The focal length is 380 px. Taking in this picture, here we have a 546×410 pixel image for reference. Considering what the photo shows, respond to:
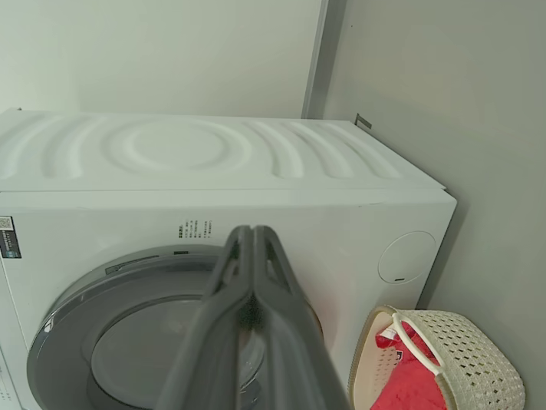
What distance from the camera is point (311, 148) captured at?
62.3 centimetres

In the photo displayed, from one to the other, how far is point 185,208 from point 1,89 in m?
0.64

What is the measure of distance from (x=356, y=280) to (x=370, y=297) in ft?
0.15

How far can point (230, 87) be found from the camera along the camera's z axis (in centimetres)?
89.6

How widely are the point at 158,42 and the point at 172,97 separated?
0.12m

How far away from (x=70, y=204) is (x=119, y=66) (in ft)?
1.75

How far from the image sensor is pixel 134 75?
2.696 ft

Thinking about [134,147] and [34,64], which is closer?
[134,147]

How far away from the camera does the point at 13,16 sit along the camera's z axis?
69.9 cm

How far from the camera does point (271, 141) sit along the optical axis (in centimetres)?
63.0

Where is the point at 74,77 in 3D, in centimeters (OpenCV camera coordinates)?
(-44.0, -28.0, 79.2)

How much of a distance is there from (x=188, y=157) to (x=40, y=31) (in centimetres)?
49.6

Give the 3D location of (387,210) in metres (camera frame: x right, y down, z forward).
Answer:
(0.141, 0.007, 0.491)

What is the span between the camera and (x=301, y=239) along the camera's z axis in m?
0.47

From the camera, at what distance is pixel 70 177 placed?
436 millimetres

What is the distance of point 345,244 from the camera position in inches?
19.47

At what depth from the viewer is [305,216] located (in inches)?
18.24

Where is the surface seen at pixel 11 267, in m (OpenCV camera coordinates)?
(-0.288, 0.069, 0.389)

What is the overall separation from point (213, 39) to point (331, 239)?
0.58 meters
